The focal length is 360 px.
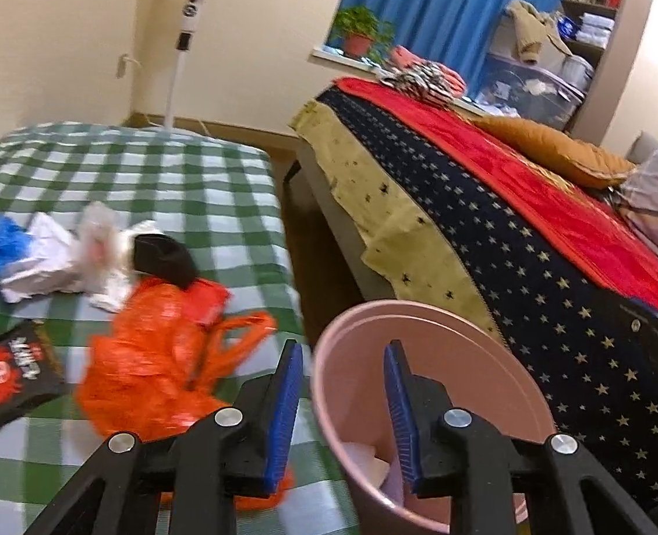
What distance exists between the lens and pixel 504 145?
2.746ft

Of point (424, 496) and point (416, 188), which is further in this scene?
point (416, 188)

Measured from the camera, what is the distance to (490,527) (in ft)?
0.148

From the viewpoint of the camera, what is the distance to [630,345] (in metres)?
0.234

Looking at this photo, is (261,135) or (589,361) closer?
(589,361)

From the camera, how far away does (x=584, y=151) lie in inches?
29.89

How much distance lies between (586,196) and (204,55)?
1476 mm

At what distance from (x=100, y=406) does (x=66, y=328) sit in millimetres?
114

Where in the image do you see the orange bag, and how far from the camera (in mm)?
[158, 370], 161 mm

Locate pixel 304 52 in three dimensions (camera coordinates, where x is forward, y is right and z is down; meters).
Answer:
(1.378, -0.115, -0.945)

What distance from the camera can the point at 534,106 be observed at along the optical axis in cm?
184.7

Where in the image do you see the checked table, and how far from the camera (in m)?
[158,183], 0.405 m

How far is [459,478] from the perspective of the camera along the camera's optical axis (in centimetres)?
6.1

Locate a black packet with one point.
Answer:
(10,376)

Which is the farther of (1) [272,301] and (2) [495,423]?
(2) [495,423]

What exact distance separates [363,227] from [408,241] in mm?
176

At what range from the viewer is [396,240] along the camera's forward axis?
569mm

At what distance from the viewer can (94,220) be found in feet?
0.742

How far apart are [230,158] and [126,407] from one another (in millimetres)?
438

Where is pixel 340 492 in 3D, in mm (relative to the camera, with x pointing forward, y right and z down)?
(182, 6, 132)
